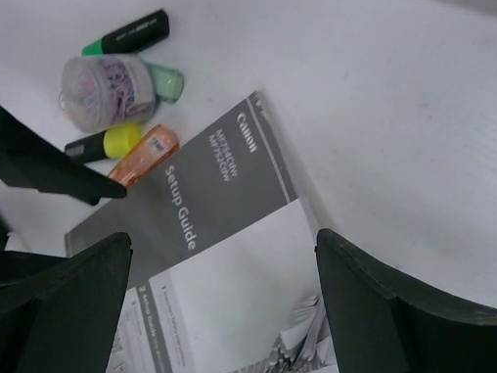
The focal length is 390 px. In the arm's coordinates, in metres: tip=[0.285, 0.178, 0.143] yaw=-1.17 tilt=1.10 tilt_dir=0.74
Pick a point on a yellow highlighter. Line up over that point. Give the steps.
Yellow highlighter: at (112, 140)
Spot straight below the gripper: (330, 237)
Offset right in the picture ≈ -0.193 m
Offset up in the picture ≈ 0.090 m
Picture right, in the arm's axes = (cos(yaw), sin(yaw)) = (cos(-1.17), sin(-1.17)) = (0.390, -0.921)
Picture up, in the arm's axes = (-sin(yaw), cos(yaw)) = (0.921, 0.390)
Move = offset right · picture right + offset up · picture up = -0.193 · (0.390, -0.921) + 0.090 · (0.921, 0.390) = (0.008, 0.213) m
Target = tip + move = (0.285, 0.178) + (0.008, 0.213) = (0.293, 0.391) m
Length of the move = √(0.008² + 0.213²) = 0.213 m
Lined up before the move (within 0.02 m)? 0.213 ≥ 0.02, so no
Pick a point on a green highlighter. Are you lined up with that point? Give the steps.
Green highlighter: at (127, 32)
Spot straight below the gripper: (330, 237)
Offset right in the picture ≈ -0.172 m
Offset up in the picture ≈ 0.184 m
Picture right, in the arm's axes = (cos(yaw), sin(yaw)) = (cos(-1.17), sin(-1.17)) = (0.390, -0.921)
Picture up, in the arm's axes = (-sin(yaw), cos(yaw)) = (0.921, 0.390)
Move = offset right · picture right + offset up · picture up = -0.172 · (0.390, -0.921) + 0.184 · (0.921, 0.390) = (0.102, 0.230) m
Target = tip + move = (0.285, 0.178) + (0.102, 0.230) = (0.387, 0.408) m
Length of the move = √(0.102² + 0.230²) = 0.252 m
Lined up (within 0.02 m)? 0.252 ≥ 0.02, so no
